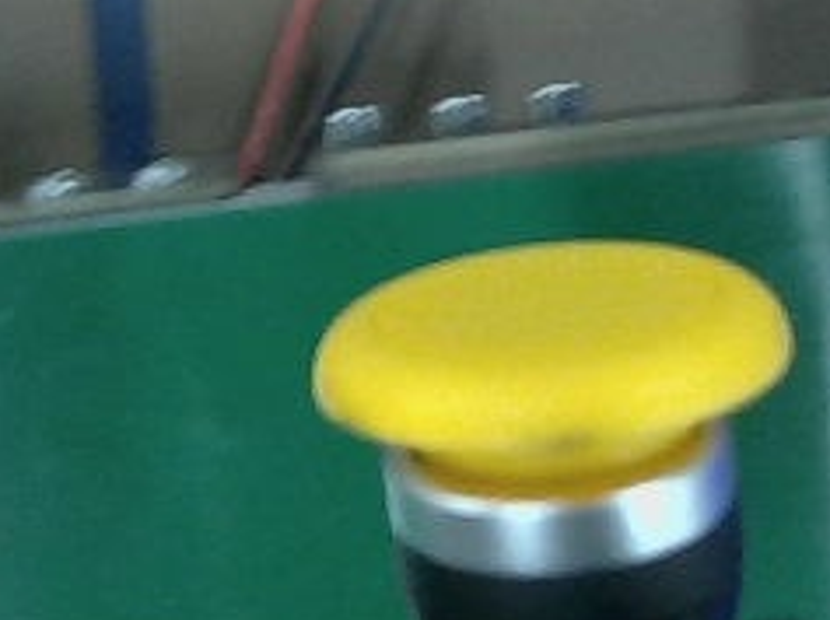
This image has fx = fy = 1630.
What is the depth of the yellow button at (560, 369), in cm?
14.0
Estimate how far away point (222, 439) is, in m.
0.224
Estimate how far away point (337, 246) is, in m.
0.222
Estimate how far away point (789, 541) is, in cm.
23.4
